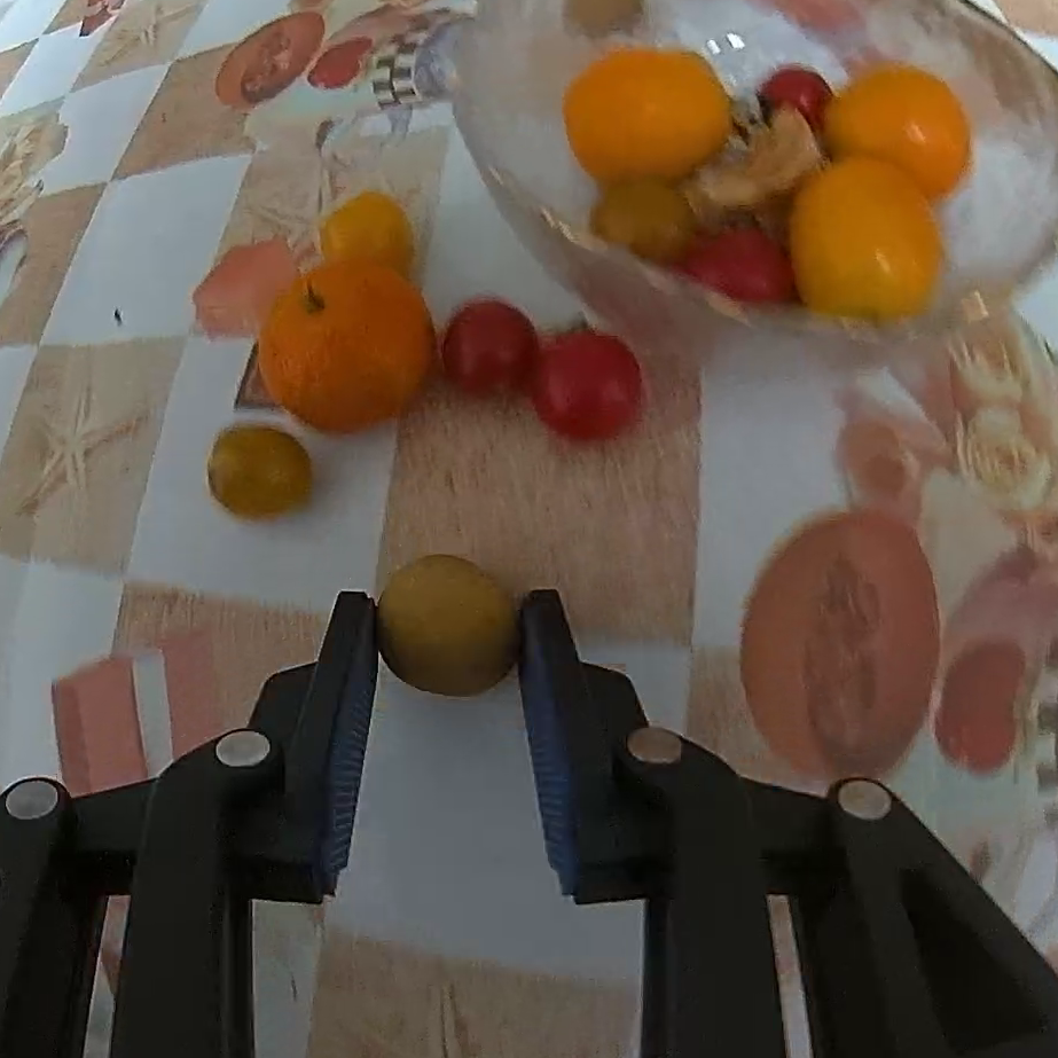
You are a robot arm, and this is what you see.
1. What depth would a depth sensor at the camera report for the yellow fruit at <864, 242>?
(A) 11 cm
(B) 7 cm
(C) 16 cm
A
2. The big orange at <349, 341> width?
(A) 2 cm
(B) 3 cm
B
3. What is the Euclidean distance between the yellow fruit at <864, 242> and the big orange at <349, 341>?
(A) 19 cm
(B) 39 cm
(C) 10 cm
C
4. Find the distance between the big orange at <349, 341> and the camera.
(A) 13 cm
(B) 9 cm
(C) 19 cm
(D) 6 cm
A
